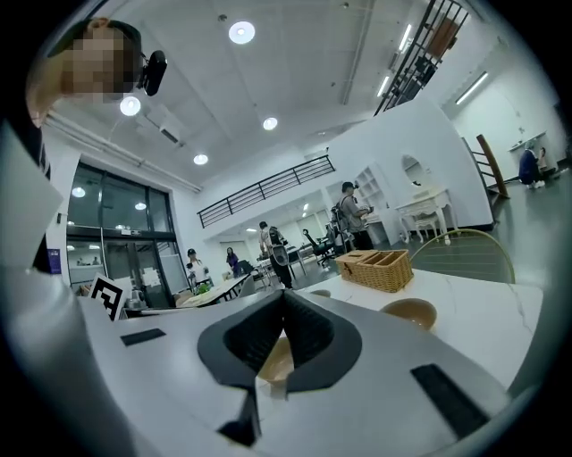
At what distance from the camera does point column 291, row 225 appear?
812 cm.
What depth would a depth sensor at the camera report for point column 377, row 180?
262 cm.
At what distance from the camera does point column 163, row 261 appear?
322 cm.
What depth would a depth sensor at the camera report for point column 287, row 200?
495 cm.
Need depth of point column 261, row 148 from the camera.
520 cm.
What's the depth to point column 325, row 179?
485 cm.
